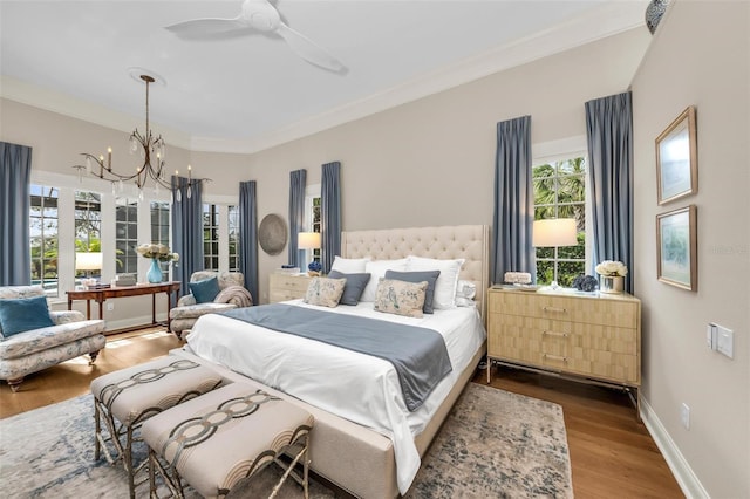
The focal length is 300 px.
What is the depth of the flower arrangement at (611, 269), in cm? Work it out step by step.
Endpoints: (595, 268), (628, 269)
Actual size ~ 27.3 cm
Size in pixels = sqrt((628 - 595)**2 + (269 - 268)**2) = 33 px
Distance = focal length * actual size / size in pixels = 300 * 27.3 / 33 = 248.2 cm
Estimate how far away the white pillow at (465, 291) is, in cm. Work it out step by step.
Endpoints: (466, 280), (466, 307)
Actual size ~ 28.2 cm
Size in pixels = 307 - 280 = 27 px
Distance = focal length * actual size / size in pixels = 300 * 28.2 / 27 = 313.3 cm
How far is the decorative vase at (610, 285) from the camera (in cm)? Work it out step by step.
Endpoints: (599, 284), (624, 284)
Actual size ~ 20.8 cm
Size in pixels = 624 - 599 = 25 px
Distance = focal length * actual size / size in pixels = 300 * 20.8 / 25 = 249.6 cm
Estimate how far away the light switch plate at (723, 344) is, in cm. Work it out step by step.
Endpoints: (725, 327), (725, 356)
Actual size ~ 12.5 cm
Size in pixels = 356 - 327 = 29 px
Distance = focal length * actual size / size in pixels = 300 * 12.5 / 29 = 129.3 cm
